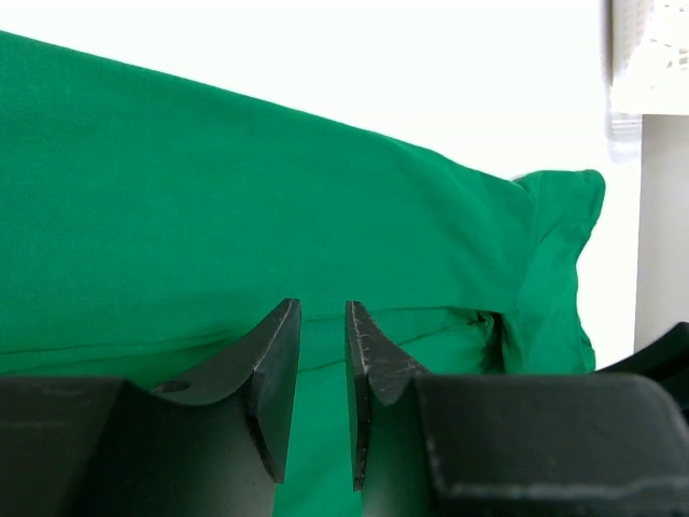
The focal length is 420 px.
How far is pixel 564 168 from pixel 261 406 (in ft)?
1.478

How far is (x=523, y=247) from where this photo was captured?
0.345 m

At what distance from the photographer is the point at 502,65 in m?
0.336

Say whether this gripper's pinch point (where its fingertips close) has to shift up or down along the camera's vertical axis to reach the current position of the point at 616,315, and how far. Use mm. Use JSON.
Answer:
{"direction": "down", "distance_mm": 56}

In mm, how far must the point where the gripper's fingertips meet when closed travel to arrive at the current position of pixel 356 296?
85

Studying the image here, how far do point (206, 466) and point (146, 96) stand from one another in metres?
0.142

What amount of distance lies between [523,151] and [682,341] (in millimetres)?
192

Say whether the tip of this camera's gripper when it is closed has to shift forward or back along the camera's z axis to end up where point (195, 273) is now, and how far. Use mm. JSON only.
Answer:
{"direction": "forward", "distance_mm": 24}

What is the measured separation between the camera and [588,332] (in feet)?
1.657

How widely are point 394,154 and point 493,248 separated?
0.393 feet

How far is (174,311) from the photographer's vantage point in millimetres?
168

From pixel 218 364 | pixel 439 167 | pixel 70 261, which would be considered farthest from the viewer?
pixel 439 167

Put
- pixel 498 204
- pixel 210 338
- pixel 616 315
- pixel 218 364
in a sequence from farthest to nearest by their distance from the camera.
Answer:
pixel 616 315 → pixel 498 204 → pixel 210 338 → pixel 218 364

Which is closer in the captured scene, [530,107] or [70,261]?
[70,261]

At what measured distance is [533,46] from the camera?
0.371m

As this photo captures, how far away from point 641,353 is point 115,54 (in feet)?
1.082

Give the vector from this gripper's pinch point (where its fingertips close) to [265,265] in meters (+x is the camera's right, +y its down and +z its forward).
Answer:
(-0.027, -0.015, 0.046)

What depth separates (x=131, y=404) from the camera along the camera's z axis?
0.037m

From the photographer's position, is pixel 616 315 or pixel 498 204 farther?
pixel 616 315

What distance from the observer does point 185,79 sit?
16.3 cm

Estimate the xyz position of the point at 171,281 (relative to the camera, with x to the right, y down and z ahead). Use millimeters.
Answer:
(-65, 8, 166)

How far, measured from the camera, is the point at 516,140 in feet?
1.178

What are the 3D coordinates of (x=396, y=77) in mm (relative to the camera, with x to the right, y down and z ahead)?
(36, -112, 253)

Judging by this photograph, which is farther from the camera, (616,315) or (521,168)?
(616,315)

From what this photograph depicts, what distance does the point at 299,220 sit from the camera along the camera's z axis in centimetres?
20.8

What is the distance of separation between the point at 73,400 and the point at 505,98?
37.6 centimetres

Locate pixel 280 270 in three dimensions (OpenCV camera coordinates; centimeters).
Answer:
(-2.7, 0.4, 20.1)
